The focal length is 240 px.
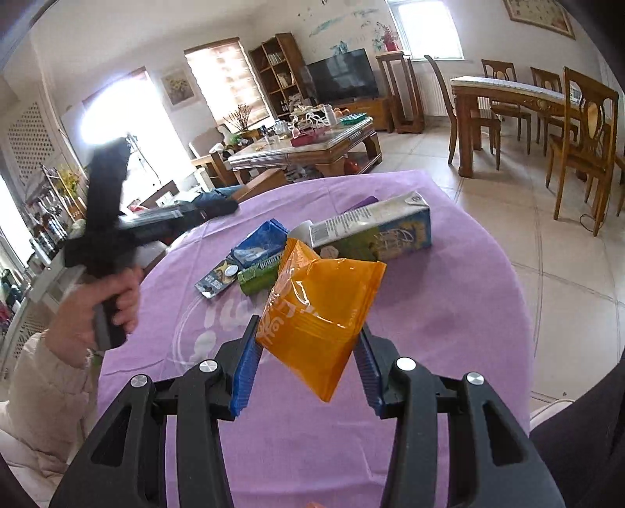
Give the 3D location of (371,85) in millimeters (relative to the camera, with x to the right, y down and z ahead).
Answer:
(850, -2321, 2489)

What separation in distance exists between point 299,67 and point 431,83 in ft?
6.869

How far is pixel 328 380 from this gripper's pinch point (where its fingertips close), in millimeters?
41

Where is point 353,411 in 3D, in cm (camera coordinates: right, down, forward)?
(3.3, 10.7, 14.6)

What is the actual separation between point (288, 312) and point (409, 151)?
249.0cm

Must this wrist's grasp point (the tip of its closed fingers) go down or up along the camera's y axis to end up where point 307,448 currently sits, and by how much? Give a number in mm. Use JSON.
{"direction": "down", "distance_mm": 96}

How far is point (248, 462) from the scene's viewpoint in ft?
0.437

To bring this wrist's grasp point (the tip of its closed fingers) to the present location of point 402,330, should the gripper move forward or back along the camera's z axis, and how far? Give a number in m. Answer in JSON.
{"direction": "forward", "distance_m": 0.049}

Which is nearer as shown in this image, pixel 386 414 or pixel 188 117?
pixel 386 414

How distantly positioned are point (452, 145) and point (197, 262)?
2.146 m

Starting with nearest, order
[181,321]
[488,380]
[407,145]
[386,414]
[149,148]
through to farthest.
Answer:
[386,414] < [488,380] < [181,321] < [407,145] < [149,148]

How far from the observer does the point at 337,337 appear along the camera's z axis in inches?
3.62

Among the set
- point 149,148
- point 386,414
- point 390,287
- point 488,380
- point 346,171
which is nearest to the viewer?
point 386,414

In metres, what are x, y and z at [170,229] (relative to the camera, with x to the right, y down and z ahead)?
(-0.105, -0.024, 0.162)

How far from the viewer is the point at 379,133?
2709 millimetres

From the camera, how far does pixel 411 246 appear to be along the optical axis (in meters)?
0.228

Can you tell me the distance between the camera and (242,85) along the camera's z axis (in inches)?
127.73

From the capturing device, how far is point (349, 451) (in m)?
0.123

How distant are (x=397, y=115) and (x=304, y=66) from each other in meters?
1.749

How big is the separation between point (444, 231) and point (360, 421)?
0.208 m

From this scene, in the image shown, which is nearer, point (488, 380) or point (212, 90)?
point (488, 380)

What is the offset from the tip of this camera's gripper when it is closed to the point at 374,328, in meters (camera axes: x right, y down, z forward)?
(0.055, 0.019, 0.061)

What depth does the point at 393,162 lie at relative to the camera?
6.517 feet

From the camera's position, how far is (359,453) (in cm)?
12.0

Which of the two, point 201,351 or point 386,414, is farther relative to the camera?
point 201,351

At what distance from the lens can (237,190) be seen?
3.646ft
